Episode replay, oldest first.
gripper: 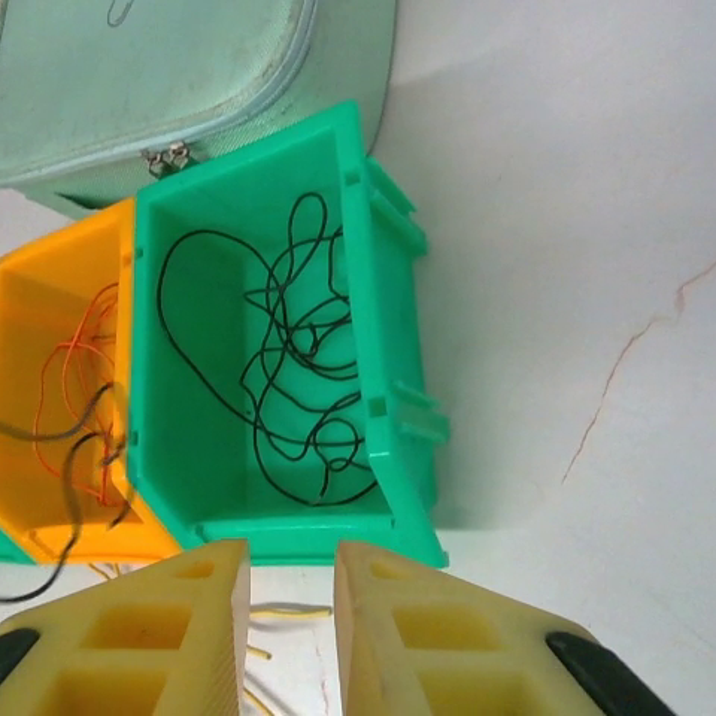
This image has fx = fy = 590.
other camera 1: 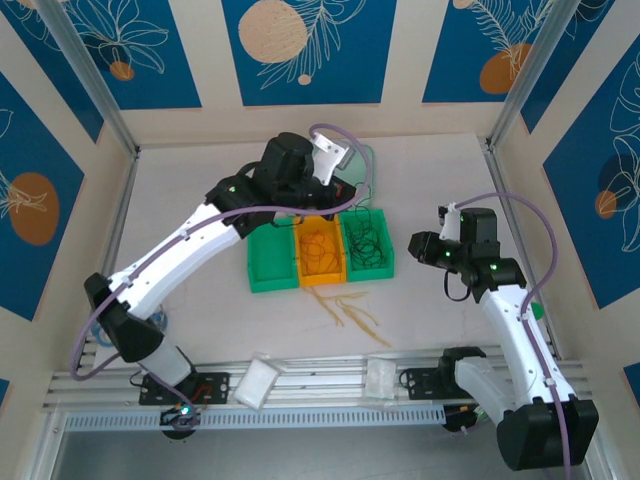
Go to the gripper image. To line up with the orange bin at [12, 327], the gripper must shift left.
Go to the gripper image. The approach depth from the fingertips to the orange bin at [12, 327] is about 244 millimeters.
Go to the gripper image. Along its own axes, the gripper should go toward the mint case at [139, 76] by 77 millimeters left and 67 millimeters up.
